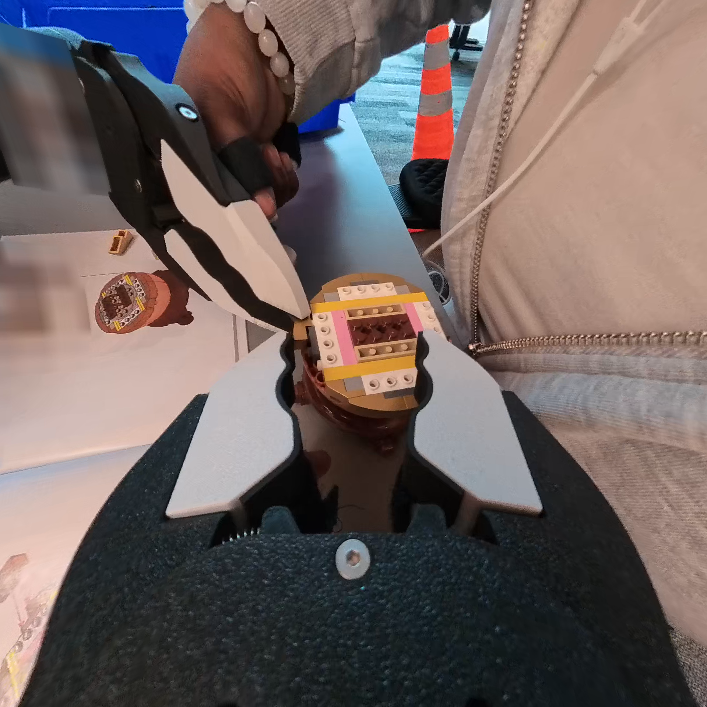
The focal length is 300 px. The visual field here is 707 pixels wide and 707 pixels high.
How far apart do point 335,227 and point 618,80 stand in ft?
0.69

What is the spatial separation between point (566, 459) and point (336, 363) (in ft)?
0.29

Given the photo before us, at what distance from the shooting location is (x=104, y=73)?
12.0 centimetres

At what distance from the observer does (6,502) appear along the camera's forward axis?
0.457 feet

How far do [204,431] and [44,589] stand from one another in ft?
0.43

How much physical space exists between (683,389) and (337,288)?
14.7 cm

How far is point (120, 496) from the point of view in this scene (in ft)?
0.21

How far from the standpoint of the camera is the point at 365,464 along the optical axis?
174 millimetres

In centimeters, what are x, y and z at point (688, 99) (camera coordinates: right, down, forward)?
(11.5, -8.7, 10.1)

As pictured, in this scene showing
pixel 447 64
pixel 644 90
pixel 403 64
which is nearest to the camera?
pixel 644 90

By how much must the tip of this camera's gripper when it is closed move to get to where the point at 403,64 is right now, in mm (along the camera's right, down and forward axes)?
(455, -2610, 2545)

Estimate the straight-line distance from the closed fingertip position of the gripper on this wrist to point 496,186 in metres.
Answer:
0.14

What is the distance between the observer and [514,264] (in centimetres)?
18.5

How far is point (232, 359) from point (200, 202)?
0.334 ft

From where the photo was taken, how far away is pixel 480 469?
0.223 ft

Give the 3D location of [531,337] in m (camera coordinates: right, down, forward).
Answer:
(0.110, -0.010, 0.184)

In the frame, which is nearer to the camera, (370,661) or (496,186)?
(370,661)

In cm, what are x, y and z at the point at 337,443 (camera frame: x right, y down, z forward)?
(-1.0, 5.4, 17.9)

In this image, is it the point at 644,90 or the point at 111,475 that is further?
the point at 111,475

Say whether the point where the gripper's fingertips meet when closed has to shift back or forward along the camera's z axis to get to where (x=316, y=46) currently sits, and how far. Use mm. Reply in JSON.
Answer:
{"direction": "forward", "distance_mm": 32}

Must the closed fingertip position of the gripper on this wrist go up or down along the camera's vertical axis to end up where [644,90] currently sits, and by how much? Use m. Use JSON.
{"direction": "up", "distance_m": 0.091}

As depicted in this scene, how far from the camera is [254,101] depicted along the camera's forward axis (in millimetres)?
153

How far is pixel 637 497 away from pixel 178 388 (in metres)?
0.25

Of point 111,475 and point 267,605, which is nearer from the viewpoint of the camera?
point 267,605

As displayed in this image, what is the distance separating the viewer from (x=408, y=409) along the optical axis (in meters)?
0.13

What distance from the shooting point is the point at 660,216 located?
0.11 metres

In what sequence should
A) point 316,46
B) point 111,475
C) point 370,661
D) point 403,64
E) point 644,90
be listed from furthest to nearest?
1. point 403,64
2. point 316,46
3. point 111,475
4. point 644,90
5. point 370,661
